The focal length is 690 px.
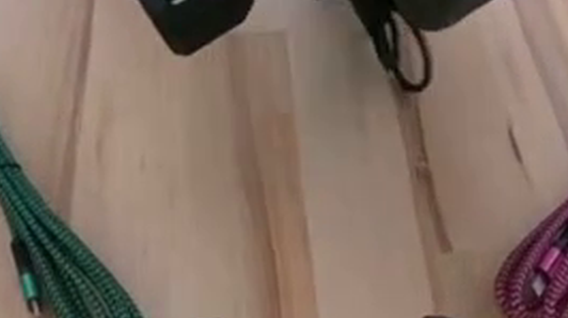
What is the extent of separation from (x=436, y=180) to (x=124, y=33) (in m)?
0.162

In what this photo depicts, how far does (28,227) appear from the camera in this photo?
25.3cm

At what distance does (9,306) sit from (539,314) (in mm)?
189

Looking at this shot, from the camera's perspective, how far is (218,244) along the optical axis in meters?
0.265

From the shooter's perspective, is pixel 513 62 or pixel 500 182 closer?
pixel 500 182

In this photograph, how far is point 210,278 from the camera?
255 mm

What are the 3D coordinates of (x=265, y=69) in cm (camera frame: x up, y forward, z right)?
(4.0, 32.2, -0.9)

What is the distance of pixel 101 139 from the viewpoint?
0.295 metres

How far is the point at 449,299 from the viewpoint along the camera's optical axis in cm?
25.2

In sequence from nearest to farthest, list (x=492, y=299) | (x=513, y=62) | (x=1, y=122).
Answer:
(x=492, y=299) → (x=1, y=122) → (x=513, y=62)

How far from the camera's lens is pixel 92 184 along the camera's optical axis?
11.05 inches

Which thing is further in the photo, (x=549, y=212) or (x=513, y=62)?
(x=513, y=62)

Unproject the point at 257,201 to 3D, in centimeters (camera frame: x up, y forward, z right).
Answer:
(-1.7, 27.7, -1.1)

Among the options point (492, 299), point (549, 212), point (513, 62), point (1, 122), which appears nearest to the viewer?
point (492, 299)

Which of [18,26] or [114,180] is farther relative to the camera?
[18,26]

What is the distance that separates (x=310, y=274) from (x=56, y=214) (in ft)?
0.340

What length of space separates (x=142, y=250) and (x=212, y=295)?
3.4 centimetres

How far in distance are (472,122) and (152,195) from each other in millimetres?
140

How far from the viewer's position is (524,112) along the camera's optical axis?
0.308 meters

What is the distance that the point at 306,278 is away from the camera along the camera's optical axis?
25.6cm

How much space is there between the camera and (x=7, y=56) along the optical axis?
0.325 m

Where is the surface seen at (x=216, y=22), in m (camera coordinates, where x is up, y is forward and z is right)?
(0.046, 0.242, -0.023)

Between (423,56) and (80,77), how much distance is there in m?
0.158
